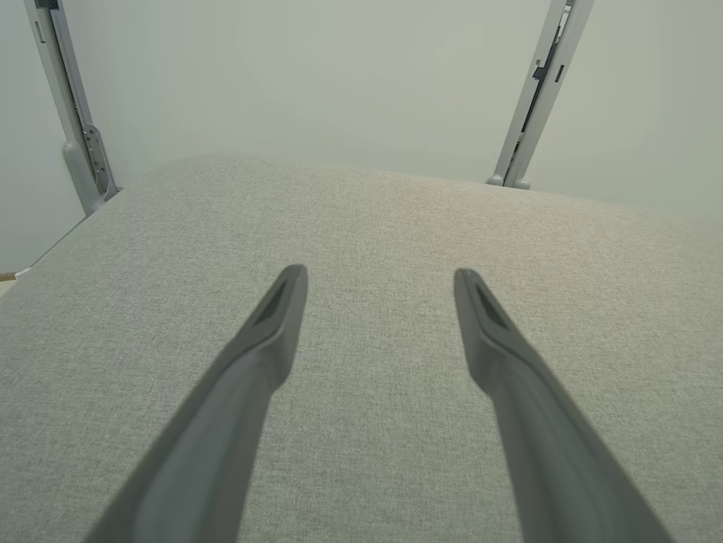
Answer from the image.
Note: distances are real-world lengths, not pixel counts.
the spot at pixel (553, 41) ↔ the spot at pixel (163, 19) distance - 79.8 centimeters
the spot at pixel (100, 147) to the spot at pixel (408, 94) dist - 75.2 centimeters
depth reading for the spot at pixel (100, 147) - 88.0 centimeters
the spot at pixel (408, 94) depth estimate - 78.5 centimeters
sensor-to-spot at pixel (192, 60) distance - 76.7 centimeters
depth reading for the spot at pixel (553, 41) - 71.1 centimeters
